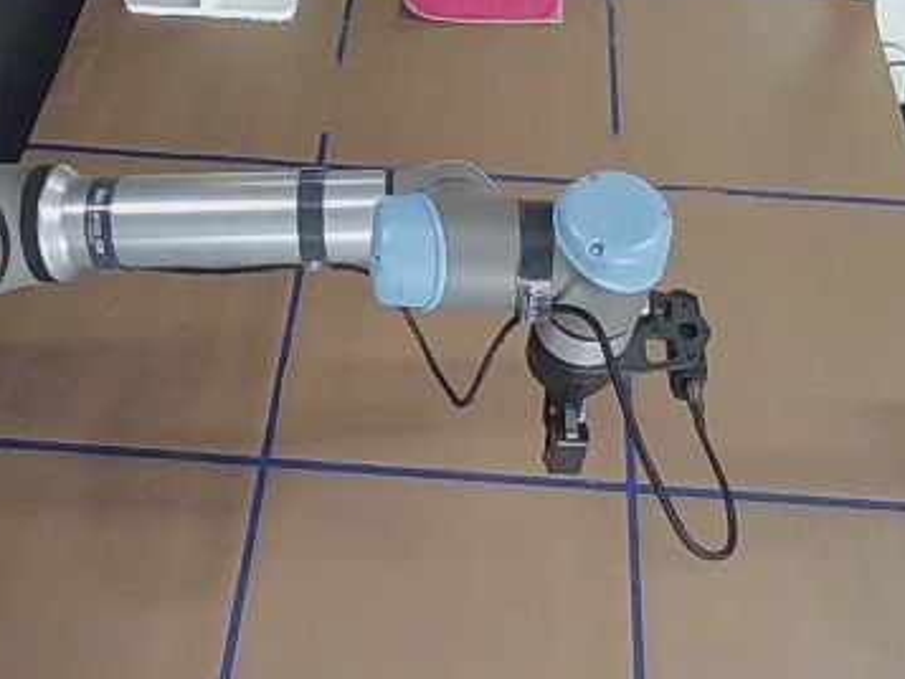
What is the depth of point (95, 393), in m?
1.06
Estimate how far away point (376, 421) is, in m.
1.05
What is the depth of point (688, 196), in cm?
123.0
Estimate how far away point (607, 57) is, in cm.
136.3
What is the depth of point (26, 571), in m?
0.95
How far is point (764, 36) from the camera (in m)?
1.40
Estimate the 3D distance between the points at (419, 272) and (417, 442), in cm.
48.5
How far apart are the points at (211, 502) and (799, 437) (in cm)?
64.6
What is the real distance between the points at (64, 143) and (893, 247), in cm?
109.3
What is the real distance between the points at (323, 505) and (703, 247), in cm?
56.1
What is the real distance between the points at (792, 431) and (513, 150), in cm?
49.4
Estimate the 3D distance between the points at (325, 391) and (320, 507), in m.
0.13
